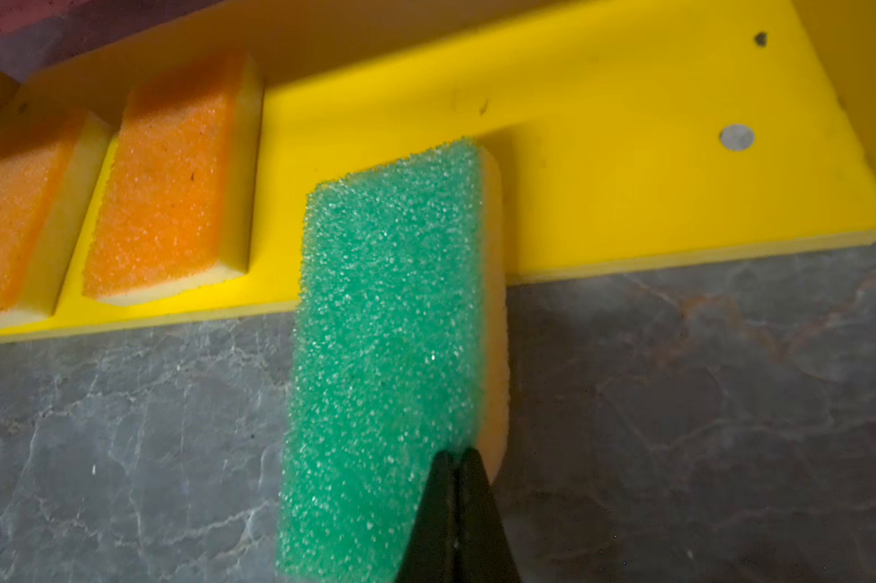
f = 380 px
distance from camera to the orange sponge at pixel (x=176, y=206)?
16.1 cm.

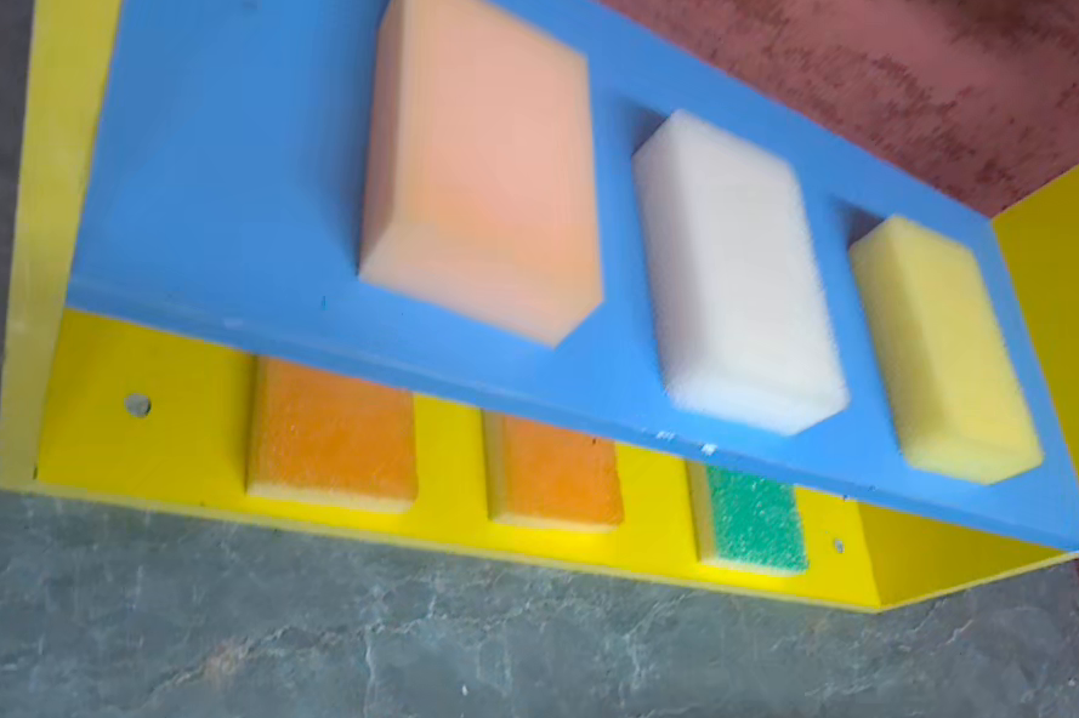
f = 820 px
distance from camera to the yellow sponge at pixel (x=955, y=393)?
35.6 cm.

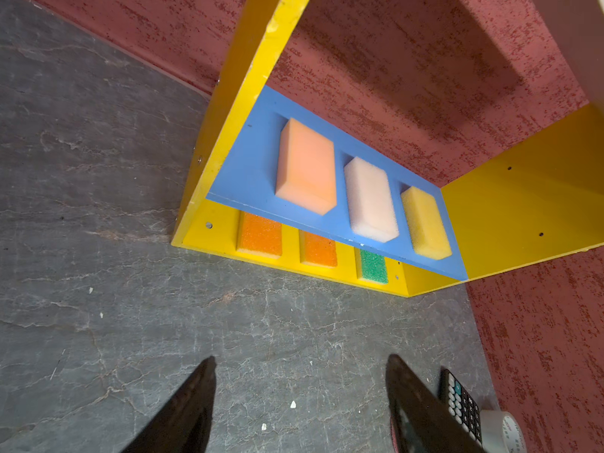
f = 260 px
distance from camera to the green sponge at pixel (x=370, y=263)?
51.8 cm.

